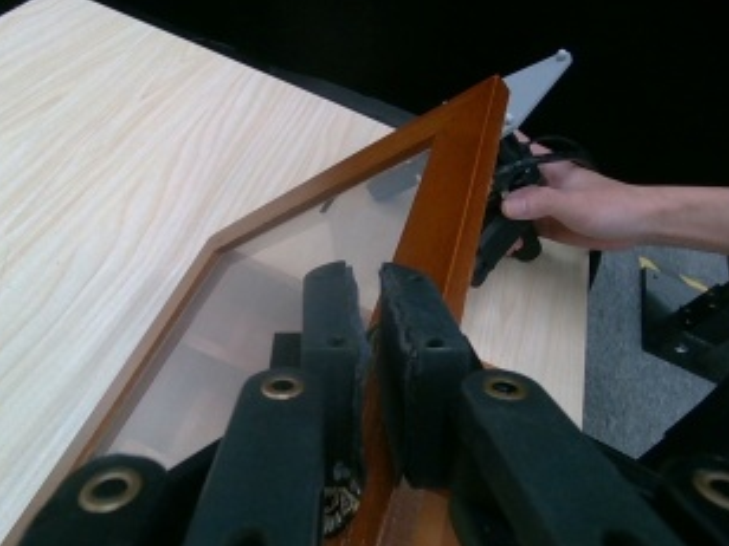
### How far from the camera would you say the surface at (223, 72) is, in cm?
50.5 cm

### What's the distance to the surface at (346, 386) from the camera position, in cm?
8.0 cm

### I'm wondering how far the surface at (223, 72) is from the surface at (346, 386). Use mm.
499 mm

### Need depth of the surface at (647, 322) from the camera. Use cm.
154.5 cm

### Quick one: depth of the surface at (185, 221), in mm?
385 mm

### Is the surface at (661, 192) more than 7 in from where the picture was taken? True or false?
True

